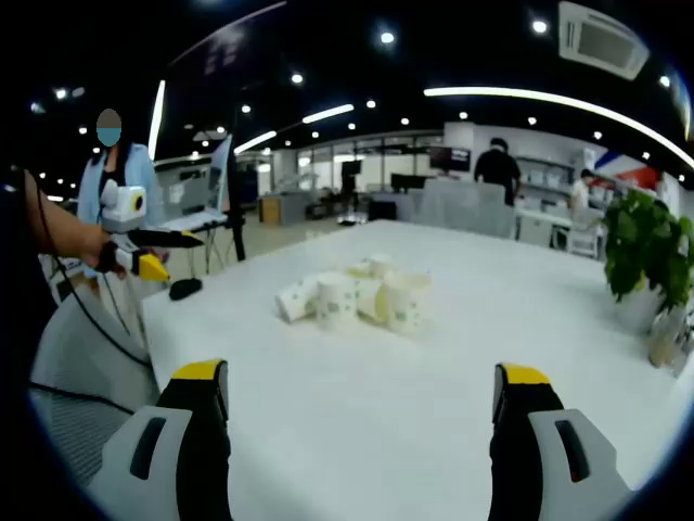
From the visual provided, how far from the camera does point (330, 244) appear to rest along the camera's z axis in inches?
32.58

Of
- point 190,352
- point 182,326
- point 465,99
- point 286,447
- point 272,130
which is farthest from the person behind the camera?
point 272,130

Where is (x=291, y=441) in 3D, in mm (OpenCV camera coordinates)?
(-66, 174, 168)

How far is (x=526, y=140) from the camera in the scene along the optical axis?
331.4 cm

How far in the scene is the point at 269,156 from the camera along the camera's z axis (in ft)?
16.278

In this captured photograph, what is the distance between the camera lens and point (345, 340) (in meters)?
0.329

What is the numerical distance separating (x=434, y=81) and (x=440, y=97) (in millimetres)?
659

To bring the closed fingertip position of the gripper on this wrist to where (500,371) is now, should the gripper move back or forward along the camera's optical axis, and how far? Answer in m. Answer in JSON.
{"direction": "back", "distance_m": 0.041}

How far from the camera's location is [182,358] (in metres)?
0.252

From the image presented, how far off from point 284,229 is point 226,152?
436.4cm

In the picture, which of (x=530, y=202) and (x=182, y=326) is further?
(x=530, y=202)

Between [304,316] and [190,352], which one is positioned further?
[304,316]

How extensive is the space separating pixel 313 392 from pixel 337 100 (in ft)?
16.154

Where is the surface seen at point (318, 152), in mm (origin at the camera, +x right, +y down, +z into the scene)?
(-986, -2747, 5150)

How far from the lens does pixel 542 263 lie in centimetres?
62.1

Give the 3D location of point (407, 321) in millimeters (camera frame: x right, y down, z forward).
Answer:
(73, 87, 332)

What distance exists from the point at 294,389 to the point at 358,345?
115mm

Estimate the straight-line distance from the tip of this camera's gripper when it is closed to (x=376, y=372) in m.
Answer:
0.160

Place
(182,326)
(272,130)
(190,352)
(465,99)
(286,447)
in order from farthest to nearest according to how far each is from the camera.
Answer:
(272,130) > (465,99) > (182,326) > (190,352) > (286,447)

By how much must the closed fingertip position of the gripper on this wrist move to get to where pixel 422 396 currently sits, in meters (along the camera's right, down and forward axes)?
(0.062, 0.096, 0.096)

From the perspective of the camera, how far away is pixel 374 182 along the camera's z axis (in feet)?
18.302

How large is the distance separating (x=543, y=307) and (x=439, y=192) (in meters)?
0.881

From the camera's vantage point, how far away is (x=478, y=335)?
0.320m

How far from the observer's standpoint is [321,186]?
541.9 centimetres

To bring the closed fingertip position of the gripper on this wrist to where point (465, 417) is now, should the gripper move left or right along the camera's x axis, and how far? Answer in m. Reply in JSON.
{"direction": "right", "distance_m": 0.104}

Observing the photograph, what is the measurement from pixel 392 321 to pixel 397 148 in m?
5.725

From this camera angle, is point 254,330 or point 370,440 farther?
point 254,330
